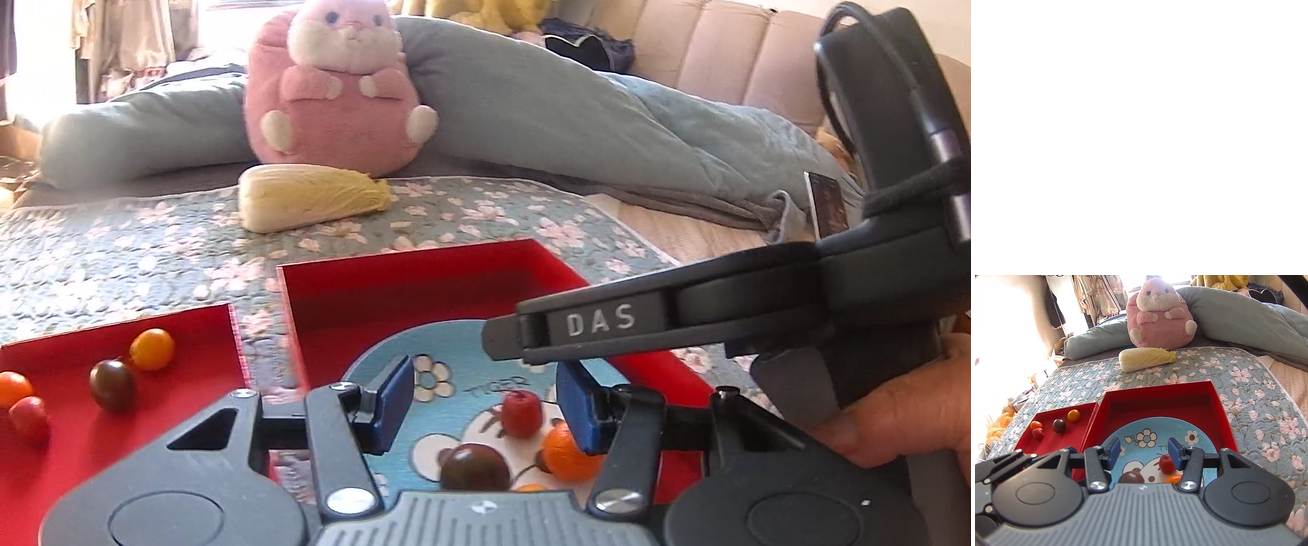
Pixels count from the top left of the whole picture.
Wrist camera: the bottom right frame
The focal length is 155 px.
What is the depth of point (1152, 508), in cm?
4.4
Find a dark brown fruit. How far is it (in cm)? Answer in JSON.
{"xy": [1131, 477], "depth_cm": 19.8}
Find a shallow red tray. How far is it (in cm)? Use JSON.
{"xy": [1058, 439], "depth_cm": 34.9}
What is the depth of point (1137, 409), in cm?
36.2
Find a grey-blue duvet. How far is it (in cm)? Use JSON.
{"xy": [1245, 314], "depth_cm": 47.7}
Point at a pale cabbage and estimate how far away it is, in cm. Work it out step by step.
Pixel: (1146, 358)
Edge pixels: (1119, 362), (1176, 353)
Apparent size = √((1176 − 1119)² + (362 − 353)²) = 58 px
Physical size ≈ 20.5 cm
Distance = focal length × physical size / apparent size = 155 × 20.5 / 58 = 54.8 cm
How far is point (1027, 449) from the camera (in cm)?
33.7
